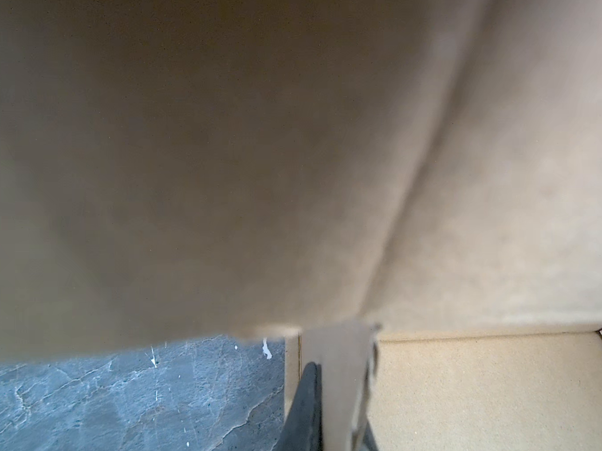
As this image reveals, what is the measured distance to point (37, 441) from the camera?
0.190 meters

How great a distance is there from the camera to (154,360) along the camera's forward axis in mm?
217

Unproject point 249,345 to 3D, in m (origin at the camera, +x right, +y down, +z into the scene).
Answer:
(-0.037, 0.082, 0.226)

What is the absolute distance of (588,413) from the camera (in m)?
0.173

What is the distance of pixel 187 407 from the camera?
0.666 feet

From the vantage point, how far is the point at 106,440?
0.192m

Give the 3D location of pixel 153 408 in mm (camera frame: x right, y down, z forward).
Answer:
(-92, 107, 202)

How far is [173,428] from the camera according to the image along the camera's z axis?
0.644ft

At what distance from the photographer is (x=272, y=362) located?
22.1cm

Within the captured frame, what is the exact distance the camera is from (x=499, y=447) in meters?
0.182

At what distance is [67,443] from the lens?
0.624 ft

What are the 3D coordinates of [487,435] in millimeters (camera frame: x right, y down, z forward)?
(118, 124, 184)

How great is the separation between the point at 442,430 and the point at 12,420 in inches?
10.21

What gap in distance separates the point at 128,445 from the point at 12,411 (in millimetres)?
72
